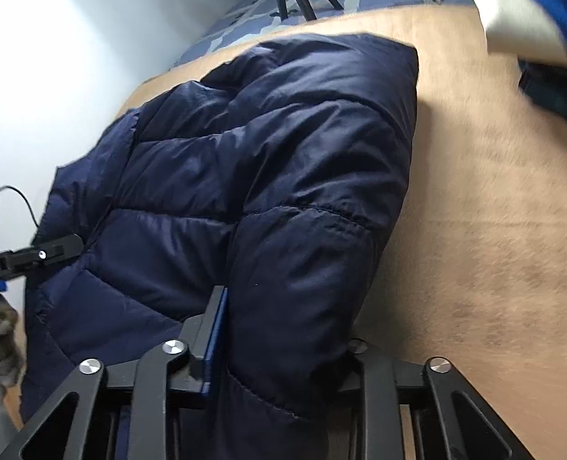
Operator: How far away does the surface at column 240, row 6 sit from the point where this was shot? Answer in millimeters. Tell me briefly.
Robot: 822mm.
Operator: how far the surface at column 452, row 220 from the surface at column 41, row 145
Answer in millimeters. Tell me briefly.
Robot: I'd say 704mm.
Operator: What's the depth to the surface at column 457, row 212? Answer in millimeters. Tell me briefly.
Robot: 182mm or so.
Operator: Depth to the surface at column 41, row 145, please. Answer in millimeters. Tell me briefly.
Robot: It's roughly 420mm from the lens.
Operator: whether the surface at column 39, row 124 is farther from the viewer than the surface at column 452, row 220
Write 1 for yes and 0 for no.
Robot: 1
